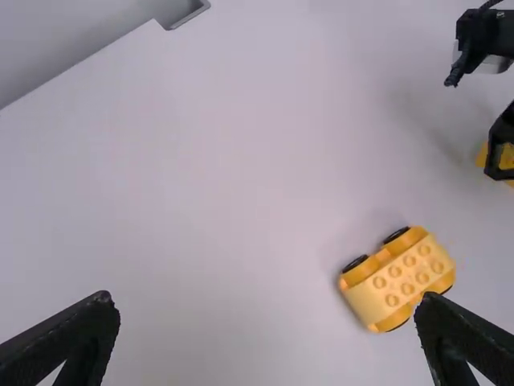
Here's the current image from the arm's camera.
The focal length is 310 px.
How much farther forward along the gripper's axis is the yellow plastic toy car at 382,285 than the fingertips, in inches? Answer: 4.7 inches or so.
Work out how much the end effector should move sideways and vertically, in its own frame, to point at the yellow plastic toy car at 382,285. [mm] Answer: Go 93 millimeters right and 99 millimeters down.
